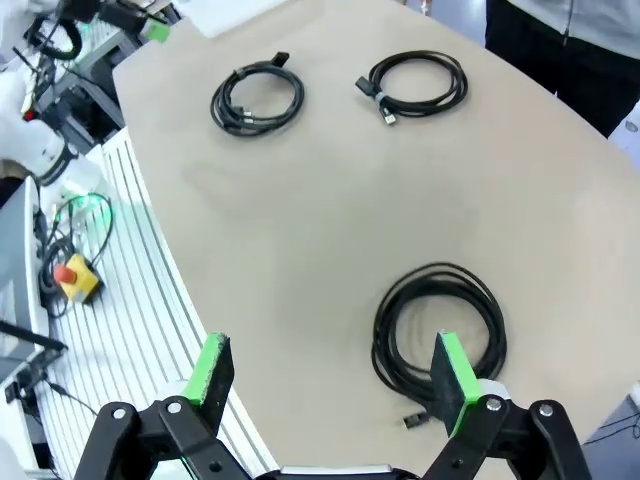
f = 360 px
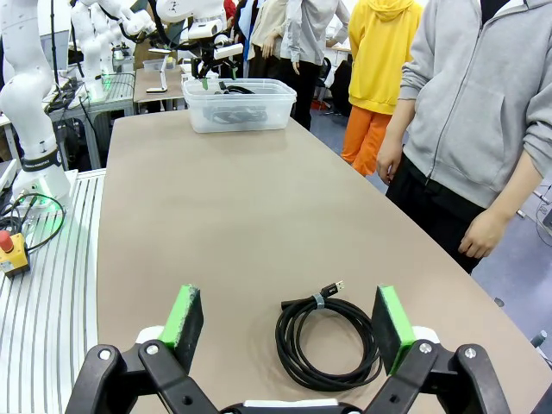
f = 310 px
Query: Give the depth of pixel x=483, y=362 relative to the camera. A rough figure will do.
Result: roughly 3 inches
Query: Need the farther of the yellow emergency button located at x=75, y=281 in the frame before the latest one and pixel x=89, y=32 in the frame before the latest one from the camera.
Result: pixel x=89, y=32 in the frame before the latest one
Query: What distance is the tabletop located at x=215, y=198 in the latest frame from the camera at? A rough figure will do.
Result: roughly 24 inches
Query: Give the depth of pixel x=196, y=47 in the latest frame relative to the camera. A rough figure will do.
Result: roughly 29 inches
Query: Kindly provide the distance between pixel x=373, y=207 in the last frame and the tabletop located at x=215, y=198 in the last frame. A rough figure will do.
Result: roughly 13 inches
